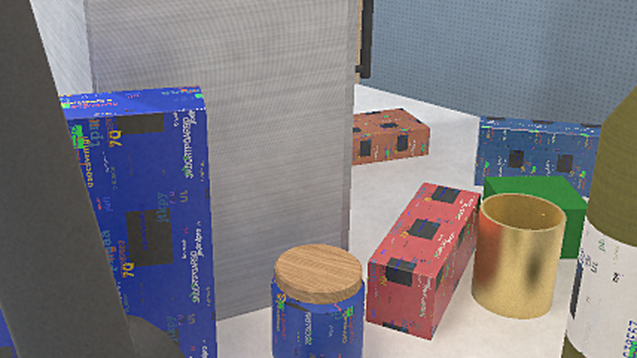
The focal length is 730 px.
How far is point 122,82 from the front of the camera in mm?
588

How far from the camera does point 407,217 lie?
0.797 m

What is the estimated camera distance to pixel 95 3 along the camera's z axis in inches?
21.69

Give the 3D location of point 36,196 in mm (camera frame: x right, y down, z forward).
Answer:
(-152, 10, 378)

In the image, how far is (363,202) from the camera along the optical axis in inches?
38.48

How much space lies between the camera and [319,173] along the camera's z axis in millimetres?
726

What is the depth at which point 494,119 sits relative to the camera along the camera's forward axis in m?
1.016

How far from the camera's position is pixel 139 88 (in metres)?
0.598

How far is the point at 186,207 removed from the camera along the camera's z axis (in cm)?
57.3

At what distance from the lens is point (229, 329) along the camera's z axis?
729mm

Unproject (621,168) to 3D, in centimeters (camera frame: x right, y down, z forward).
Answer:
(22.2, -0.9, 58.1)
